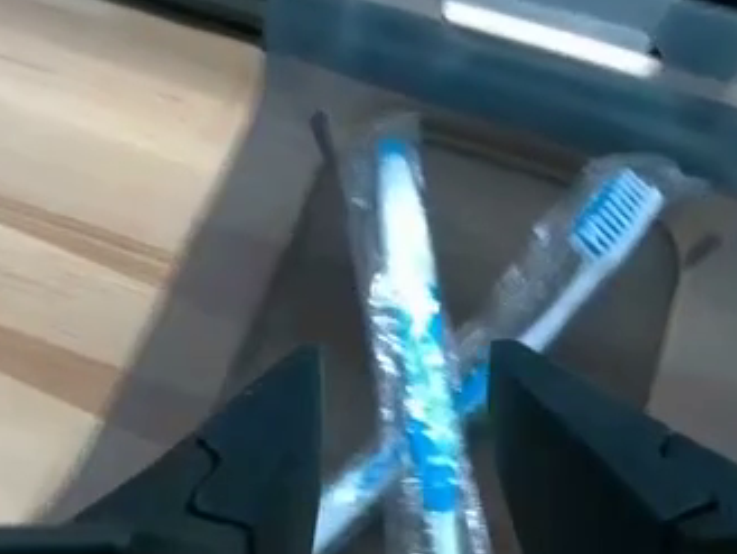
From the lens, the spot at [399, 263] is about 20 cm away.
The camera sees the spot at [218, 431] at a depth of 7 cm.
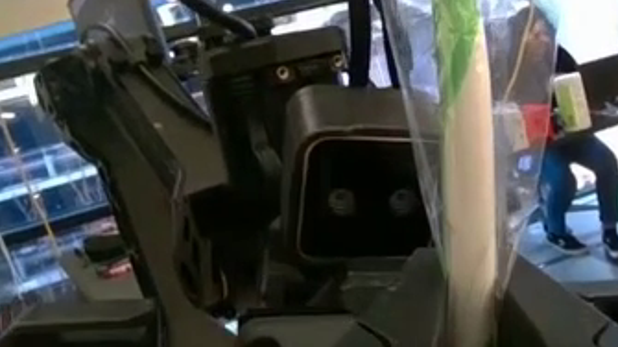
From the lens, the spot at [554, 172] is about 302 cm away.
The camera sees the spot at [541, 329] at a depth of 7 cm.
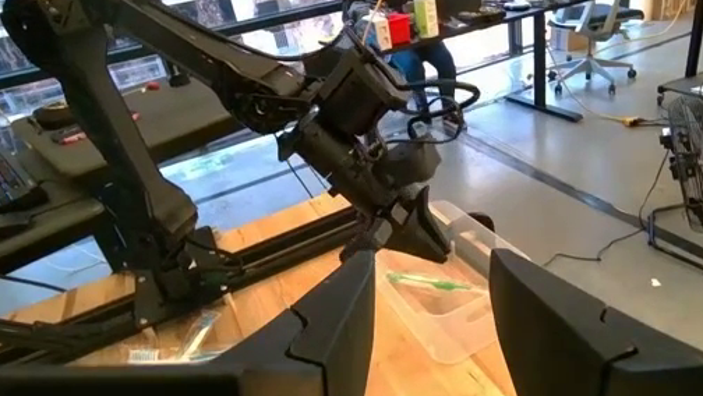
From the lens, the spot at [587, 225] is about 199 cm away.
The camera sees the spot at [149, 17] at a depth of 46 cm.
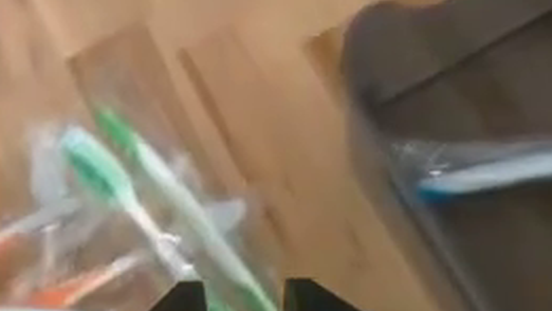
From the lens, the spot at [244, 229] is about 27 cm away.
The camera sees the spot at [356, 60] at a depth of 29 cm.
